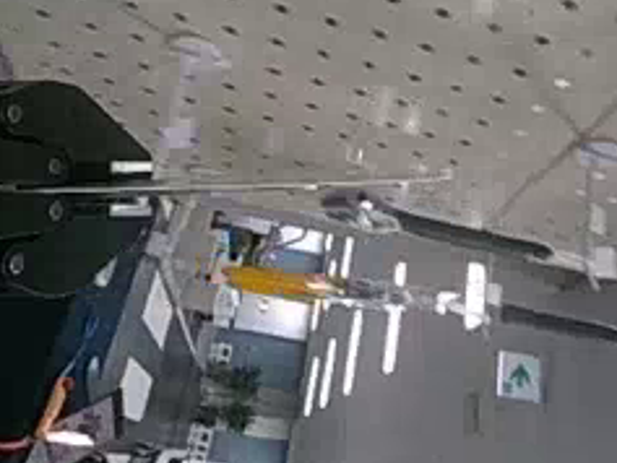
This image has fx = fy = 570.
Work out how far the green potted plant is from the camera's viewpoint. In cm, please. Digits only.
570.0
